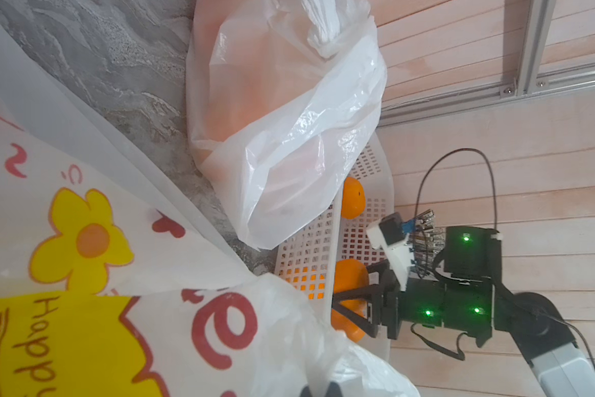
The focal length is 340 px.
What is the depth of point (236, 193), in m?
0.294
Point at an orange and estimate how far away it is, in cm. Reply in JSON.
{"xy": [352, 205], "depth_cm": 61.3}
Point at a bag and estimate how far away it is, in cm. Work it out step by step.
Location: (288, 75)
Edge pixels: (187, 118), (372, 18)
Size in pixels = sqrt((372 - 187)**2 + (118 - 18)**2) = 210 px
Real size ~ 18.8 cm
Depth = focal length * real size / size in pixels = 340 * 18.8 / 210 = 30.4 cm
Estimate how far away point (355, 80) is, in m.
0.269
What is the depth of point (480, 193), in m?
0.738
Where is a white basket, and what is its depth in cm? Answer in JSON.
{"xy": [308, 256], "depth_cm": 40.8}
